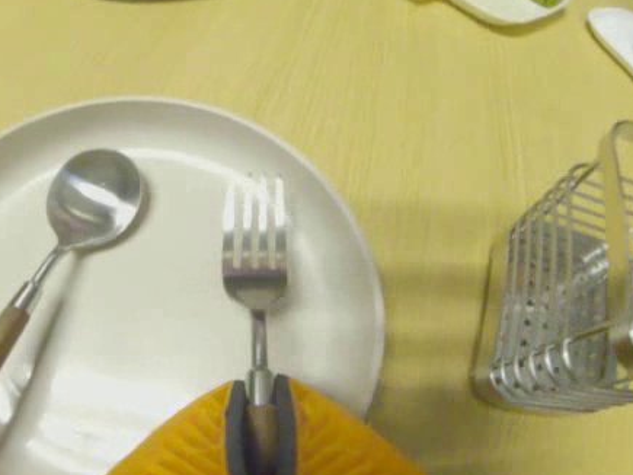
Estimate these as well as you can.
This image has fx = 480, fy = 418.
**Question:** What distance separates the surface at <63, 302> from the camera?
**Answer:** approx. 190 mm

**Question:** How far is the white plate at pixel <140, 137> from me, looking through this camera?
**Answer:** approx. 220 mm

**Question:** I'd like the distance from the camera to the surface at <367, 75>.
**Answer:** approx. 283 mm

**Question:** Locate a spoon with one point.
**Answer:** <38, 276>

